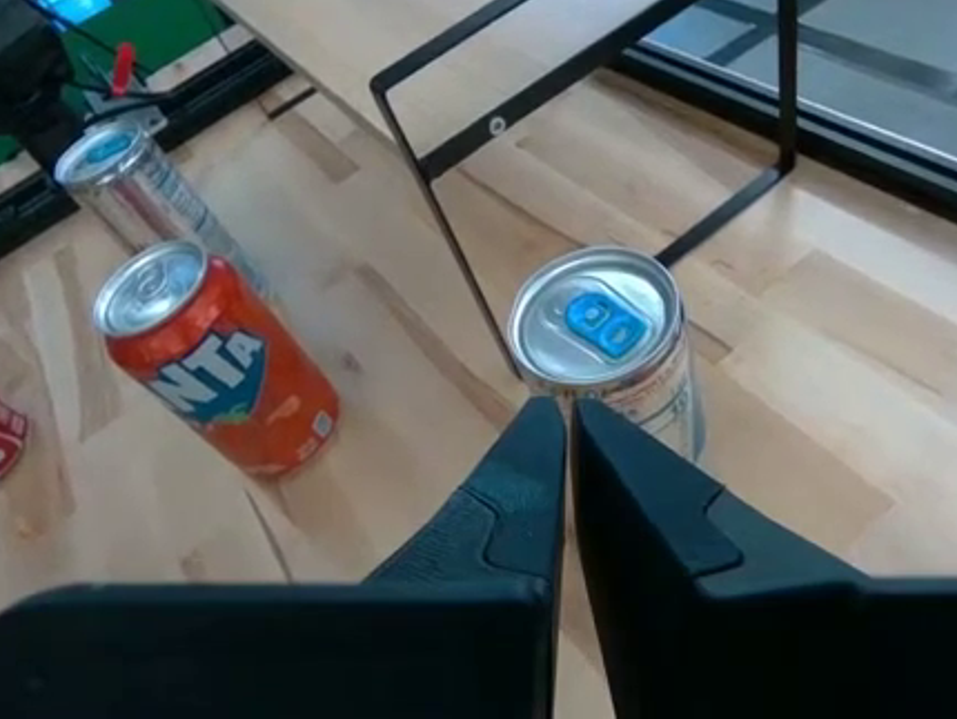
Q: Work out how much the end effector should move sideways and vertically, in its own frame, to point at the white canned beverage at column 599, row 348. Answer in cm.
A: 1.4 centimeters to the right / 2.5 centimeters down
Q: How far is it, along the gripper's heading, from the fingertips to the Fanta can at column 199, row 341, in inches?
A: roughly 7.3 inches
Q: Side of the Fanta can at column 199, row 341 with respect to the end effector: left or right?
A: left
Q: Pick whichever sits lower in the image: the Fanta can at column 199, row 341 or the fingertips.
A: the fingertips
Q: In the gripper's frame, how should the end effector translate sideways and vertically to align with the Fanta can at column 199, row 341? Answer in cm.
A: 14.2 centimeters to the left / 6.3 centimeters down
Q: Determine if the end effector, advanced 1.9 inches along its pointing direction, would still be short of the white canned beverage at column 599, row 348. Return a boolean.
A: true
